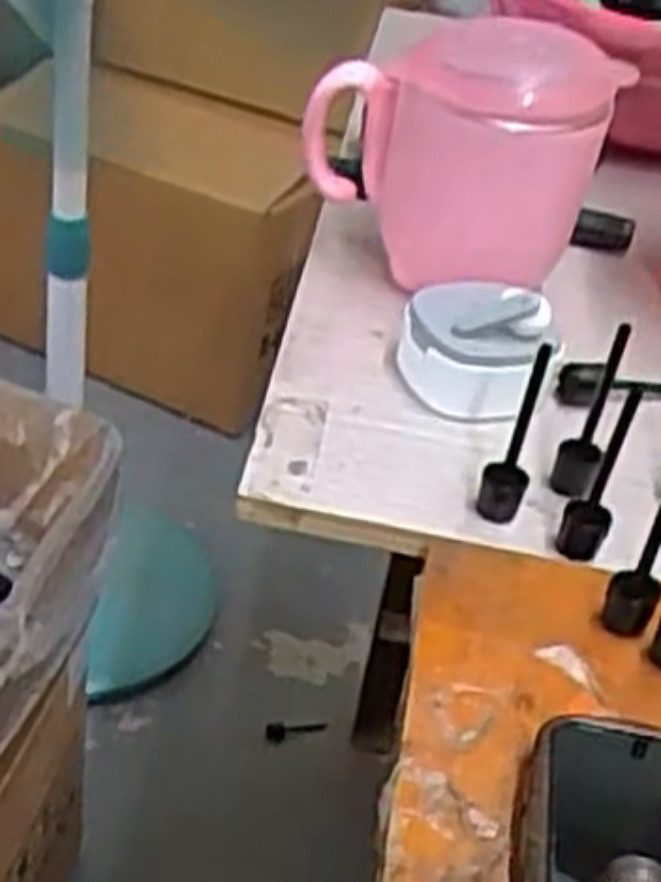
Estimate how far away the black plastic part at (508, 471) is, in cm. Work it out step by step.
Opposite edges: (550, 344), (490, 523)
True size ≈ 6.1 cm
Size in the image = √((550 − 490)² + (523 − 344)²) = 189 px
Focal length ≈ 1350 px
Depth = focal length × true size / size in the image = 1350 × 6.1 / 189 = 43.6 cm
